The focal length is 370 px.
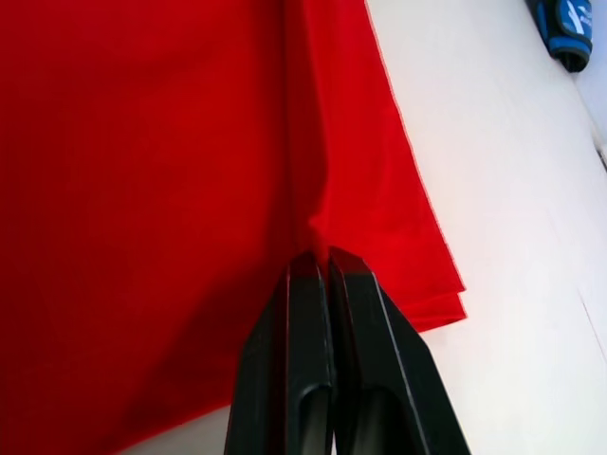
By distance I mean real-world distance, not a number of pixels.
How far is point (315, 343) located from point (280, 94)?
0.093 meters

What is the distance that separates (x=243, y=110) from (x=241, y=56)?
22 millimetres

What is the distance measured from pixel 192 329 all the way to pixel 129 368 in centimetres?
1.5

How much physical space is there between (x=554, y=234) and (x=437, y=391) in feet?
0.771

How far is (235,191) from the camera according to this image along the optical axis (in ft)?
0.339

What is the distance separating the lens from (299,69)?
0.134 meters

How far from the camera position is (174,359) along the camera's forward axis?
0.080m

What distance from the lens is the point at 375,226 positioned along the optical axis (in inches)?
5.07

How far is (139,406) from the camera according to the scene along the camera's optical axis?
76 mm

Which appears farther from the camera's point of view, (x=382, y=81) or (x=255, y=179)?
(x=382, y=81)

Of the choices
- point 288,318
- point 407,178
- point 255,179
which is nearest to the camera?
point 288,318

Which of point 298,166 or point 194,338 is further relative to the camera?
point 298,166

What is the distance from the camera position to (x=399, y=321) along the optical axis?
0.067 meters

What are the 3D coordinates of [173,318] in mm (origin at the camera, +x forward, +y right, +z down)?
(83, -29, 21)

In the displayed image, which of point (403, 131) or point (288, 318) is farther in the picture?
point (403, 131)

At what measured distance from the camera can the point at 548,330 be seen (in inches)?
7.31

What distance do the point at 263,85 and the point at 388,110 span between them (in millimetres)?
58

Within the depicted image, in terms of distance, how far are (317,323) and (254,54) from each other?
0.100 metres

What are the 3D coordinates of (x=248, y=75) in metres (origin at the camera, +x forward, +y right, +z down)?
(0.122, -0.018, -0.049)

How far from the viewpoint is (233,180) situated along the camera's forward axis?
105 mm

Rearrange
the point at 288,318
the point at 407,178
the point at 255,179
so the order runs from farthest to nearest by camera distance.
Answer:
the point at 407,178, the point at 255,179, the point at 288,318

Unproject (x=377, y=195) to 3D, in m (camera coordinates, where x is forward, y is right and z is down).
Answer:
(0.134, 0.027, -0.011)

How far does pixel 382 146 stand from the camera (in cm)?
14.5
